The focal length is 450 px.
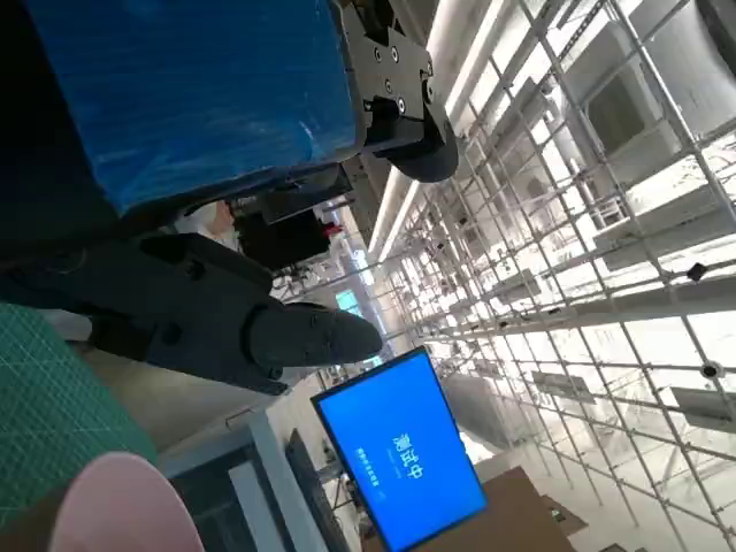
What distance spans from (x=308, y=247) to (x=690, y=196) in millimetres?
2180

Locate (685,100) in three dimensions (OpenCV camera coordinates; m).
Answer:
(1.668, -0.932, 2.332)

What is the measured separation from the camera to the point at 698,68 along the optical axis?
2.23 metres

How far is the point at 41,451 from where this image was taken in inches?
14.35

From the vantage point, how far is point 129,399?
1.89 m

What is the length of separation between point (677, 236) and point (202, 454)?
286.3 centimetres

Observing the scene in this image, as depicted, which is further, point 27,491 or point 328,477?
point 328,477

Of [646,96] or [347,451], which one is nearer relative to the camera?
[347,451]

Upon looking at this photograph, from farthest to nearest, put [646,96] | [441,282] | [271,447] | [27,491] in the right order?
[441,282] > [646,96] > [271,447] > [27,491]

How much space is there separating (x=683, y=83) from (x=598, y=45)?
0.59 m

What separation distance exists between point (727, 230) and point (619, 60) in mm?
1131

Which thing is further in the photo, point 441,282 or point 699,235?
point 441,282

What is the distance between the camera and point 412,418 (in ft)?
4.10

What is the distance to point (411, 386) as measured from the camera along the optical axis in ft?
4.08

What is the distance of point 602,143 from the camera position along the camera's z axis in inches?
117.09

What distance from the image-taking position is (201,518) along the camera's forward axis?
1149mm

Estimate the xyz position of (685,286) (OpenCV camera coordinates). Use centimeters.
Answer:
(196.9, 4.9, 275.3)

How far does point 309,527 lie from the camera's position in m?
1.05

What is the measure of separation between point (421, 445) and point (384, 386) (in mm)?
205

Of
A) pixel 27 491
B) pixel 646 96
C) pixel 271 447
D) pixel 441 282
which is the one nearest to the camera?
pixel 27 491

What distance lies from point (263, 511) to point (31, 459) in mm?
818

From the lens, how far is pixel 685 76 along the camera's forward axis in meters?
2.29

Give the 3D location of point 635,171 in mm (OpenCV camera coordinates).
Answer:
(1693, -674, 2816)
